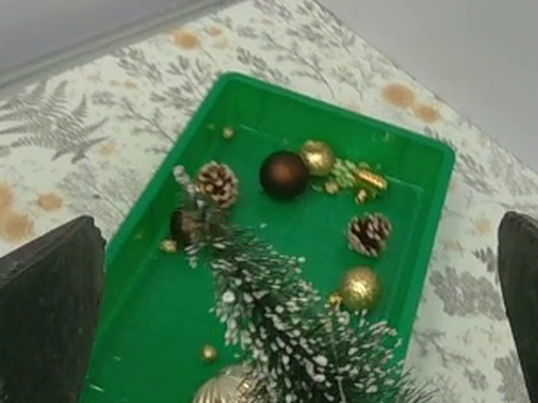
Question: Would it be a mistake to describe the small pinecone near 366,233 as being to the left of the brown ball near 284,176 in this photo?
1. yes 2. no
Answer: 1

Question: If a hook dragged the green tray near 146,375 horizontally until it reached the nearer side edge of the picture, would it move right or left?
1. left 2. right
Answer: 1

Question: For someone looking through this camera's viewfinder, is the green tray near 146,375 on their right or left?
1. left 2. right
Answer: 1

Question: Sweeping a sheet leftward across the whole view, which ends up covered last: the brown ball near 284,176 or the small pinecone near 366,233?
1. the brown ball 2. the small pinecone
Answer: 1

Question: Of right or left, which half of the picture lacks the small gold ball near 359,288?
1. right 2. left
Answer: 2

